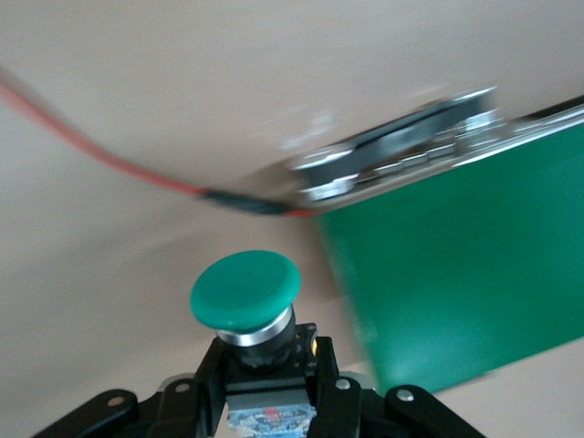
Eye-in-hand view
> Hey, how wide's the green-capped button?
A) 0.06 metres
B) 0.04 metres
B) 0.04 metres
